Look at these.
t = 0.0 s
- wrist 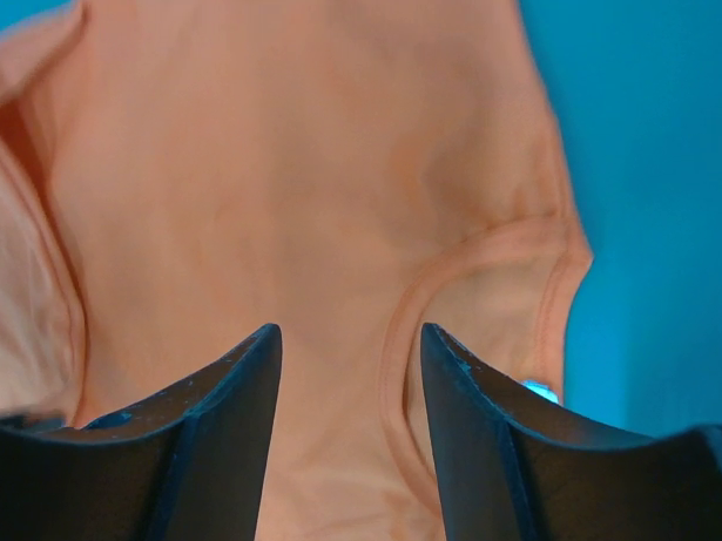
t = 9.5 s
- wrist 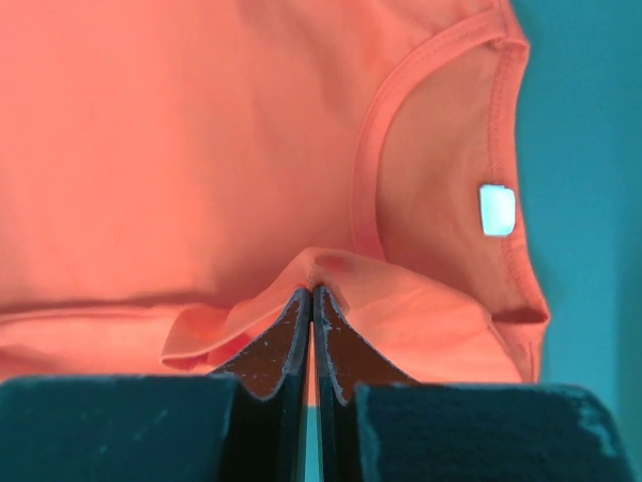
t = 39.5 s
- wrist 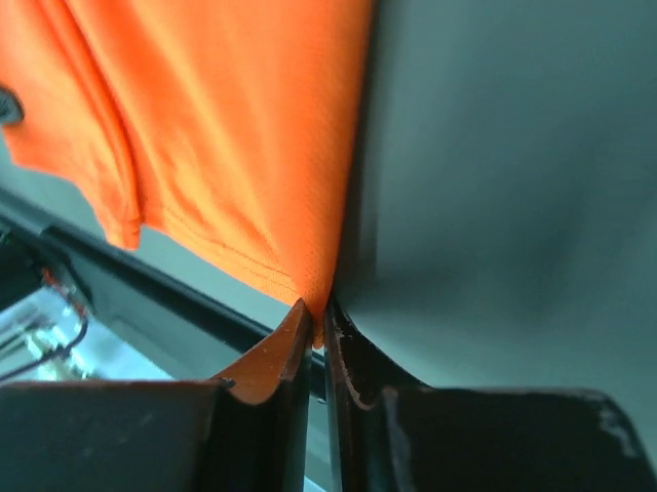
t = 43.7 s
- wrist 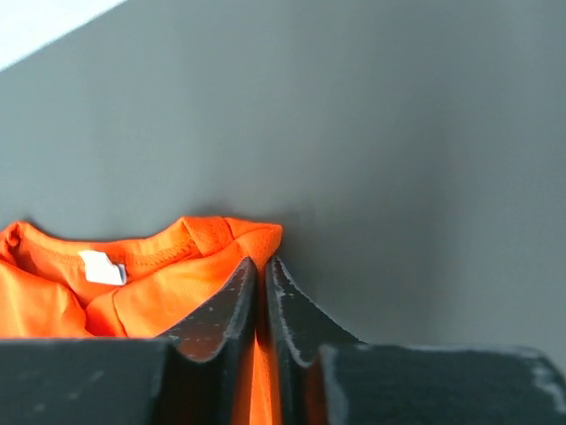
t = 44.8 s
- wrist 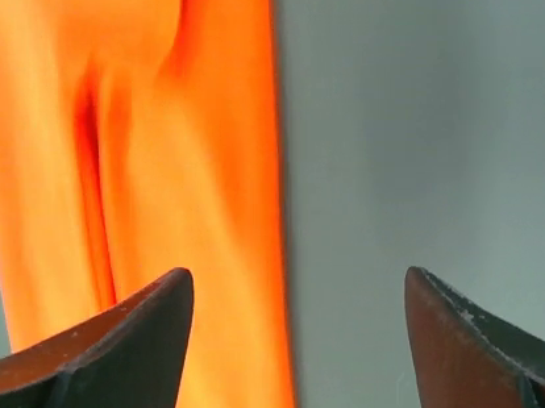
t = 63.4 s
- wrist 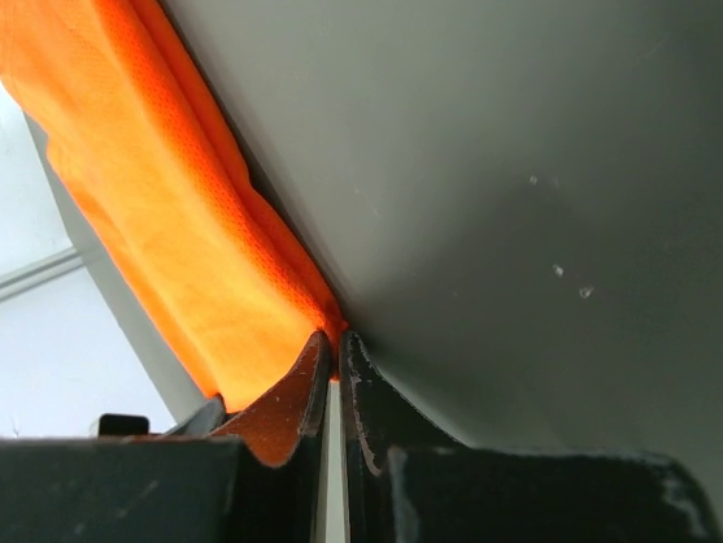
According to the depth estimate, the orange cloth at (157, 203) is 18 centimeters from the camera.
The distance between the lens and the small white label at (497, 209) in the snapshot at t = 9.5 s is 22 centimeters.
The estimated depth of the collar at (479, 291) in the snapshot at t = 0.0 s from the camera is 21 centimeters.
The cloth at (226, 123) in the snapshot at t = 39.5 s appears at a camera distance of 12 centimeters.
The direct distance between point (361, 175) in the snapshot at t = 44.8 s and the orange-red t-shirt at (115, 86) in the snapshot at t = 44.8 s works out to 13 centimeters.
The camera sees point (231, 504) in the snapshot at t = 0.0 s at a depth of 9 centimeters.
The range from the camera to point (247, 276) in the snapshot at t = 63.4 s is 15 centimeters.
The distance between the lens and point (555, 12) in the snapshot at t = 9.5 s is 19 centimeters.
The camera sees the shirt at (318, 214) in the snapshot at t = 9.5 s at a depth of 25 centimeters.
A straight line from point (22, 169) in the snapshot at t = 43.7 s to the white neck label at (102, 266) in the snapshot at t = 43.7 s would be 8 centimeters long.
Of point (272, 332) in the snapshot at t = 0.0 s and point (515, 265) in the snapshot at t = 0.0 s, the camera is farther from point (515, 265) in the snapshot at t = 0.0 s.
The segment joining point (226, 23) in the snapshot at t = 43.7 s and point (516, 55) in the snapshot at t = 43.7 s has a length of 10 centimeters.
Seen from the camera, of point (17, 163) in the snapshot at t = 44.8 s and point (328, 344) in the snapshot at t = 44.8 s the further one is point (17, 163) in the snapshot at t = 44.8 s.
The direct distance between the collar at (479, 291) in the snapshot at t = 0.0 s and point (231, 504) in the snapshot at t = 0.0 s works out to 15 centimeters.
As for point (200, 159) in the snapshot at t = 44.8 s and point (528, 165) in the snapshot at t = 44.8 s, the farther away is point (200, 159) in the snapshot at t = 44.8 s.
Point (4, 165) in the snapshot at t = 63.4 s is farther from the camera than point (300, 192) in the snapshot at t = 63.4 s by 48 centimeters.
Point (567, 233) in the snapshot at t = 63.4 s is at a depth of 8 centimeters.
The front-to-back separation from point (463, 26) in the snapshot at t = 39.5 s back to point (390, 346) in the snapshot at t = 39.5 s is 7 centimeters.
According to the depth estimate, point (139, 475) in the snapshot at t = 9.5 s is 3 centimeters from the camera.
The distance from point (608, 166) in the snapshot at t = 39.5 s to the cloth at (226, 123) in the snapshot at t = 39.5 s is 10 centimeters.
